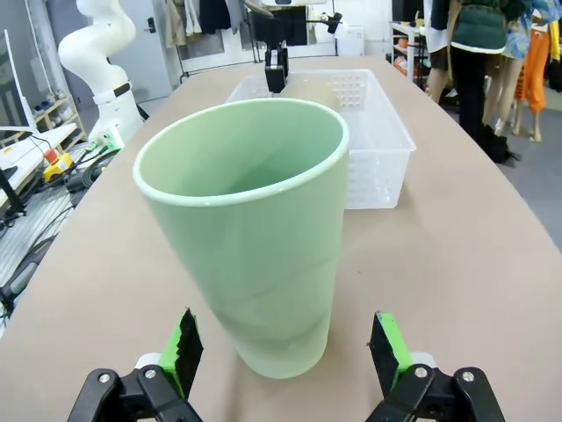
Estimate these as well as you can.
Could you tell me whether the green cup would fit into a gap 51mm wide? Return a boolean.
False
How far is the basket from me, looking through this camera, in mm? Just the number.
269
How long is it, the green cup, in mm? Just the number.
116
